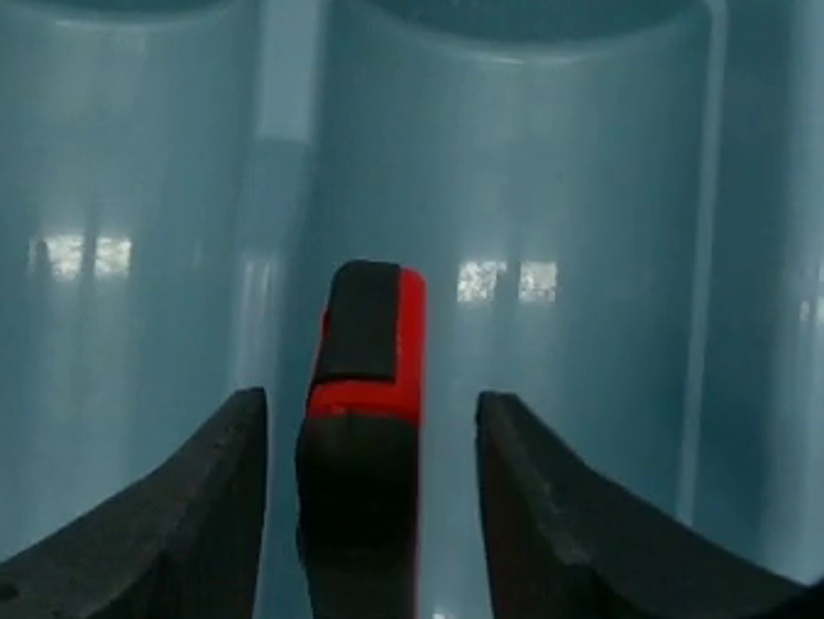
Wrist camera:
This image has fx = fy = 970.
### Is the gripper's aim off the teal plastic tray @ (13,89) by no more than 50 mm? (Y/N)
N

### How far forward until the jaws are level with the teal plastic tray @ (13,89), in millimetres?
151

